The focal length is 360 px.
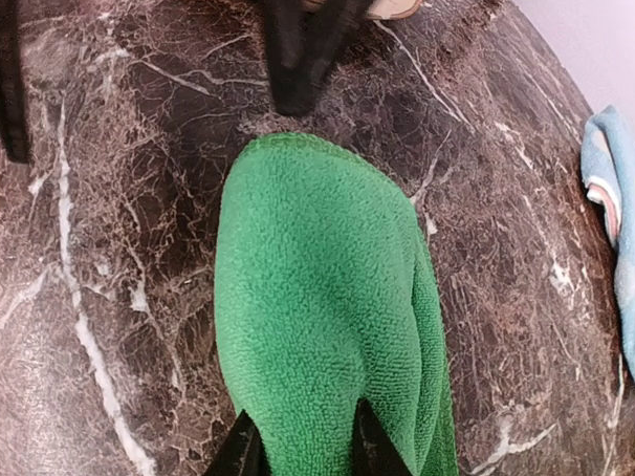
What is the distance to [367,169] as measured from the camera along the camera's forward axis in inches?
4.36

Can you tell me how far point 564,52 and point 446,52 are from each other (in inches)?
11.82

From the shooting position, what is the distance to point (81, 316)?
112 millimetres

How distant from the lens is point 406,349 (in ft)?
0.31

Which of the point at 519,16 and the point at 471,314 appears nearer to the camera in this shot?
the point at 471,314

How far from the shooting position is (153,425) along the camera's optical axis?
10.7 cm

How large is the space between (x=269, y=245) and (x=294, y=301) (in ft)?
0.05

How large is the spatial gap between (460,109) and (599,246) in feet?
0.54

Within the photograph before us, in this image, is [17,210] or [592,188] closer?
[17,210]

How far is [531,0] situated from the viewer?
40.5 centimetres

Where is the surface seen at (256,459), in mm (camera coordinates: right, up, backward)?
(-14, -51, -70)

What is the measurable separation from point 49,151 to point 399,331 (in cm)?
16.2

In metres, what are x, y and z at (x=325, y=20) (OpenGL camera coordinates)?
(0.003, 0.063, -0.091)

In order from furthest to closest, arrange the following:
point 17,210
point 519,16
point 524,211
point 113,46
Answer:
point 519,16 → point 524,211 → point 113,46 → point 17,210

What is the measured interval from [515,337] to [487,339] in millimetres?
22

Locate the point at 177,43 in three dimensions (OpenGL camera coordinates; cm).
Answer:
(-7.9, 11.1, -17.3)

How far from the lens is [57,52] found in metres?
0.15

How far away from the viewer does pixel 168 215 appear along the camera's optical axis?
5.41 inches

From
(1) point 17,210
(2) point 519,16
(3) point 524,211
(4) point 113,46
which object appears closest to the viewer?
(1) point 17,210

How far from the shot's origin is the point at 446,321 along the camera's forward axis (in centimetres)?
16.0

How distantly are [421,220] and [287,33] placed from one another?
0.369 feet

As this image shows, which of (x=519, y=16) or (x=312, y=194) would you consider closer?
(x=312, y=194)

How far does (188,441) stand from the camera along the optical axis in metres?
0.11
